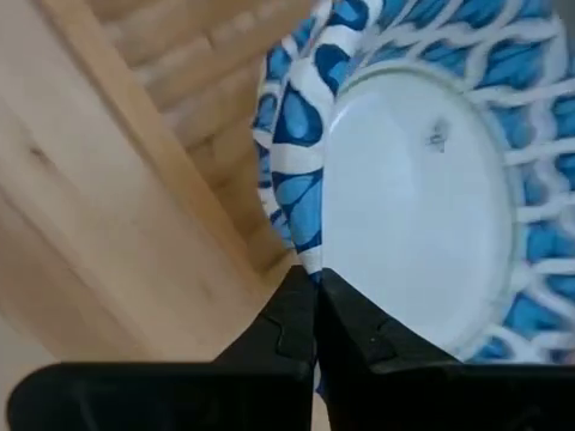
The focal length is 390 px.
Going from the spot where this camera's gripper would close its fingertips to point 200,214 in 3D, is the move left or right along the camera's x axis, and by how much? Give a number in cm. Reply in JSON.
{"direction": "left", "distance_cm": 6.2}

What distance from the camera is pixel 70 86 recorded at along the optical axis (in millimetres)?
204

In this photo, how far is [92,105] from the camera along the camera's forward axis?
20.9cm

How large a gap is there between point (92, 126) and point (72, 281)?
0.279 feet

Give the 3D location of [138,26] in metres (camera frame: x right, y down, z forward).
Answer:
(-0.085, -0.108, 0.220)

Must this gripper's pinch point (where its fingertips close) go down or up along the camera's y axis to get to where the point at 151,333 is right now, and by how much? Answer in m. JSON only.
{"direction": "down", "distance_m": 0.050}

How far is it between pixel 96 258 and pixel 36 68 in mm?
103

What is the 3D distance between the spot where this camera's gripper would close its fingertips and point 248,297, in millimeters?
151

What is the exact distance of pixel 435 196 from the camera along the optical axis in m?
0.196

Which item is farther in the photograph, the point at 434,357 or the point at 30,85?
the point at 30,85

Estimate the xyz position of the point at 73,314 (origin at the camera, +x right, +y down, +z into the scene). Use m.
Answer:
(-0.116, 0.054, 0.206)

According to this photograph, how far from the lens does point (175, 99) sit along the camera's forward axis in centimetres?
23.0

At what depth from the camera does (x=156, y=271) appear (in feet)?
0.740

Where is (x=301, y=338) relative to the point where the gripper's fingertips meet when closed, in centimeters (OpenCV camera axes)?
(-0.6, 0.1, -4.4)

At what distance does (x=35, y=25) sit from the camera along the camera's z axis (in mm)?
196

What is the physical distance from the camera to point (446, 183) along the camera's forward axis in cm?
19.7

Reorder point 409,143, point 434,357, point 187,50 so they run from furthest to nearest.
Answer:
point 187,50 > point 409,143 > point 434,357

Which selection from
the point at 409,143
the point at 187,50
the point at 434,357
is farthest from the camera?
the point at 187,50

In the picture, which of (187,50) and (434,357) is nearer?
(434,357)

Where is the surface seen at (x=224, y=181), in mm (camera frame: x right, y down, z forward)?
(-40, -21, 244)

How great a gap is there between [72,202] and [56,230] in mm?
16

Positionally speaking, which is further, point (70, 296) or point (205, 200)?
point (205, 200)

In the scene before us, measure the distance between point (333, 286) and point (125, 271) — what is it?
0.545 feet

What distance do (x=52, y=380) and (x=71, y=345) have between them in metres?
0.205

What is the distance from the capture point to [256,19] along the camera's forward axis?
9.94 inches

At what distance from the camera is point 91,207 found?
0.209 meters

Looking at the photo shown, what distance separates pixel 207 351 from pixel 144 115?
14.7 cm
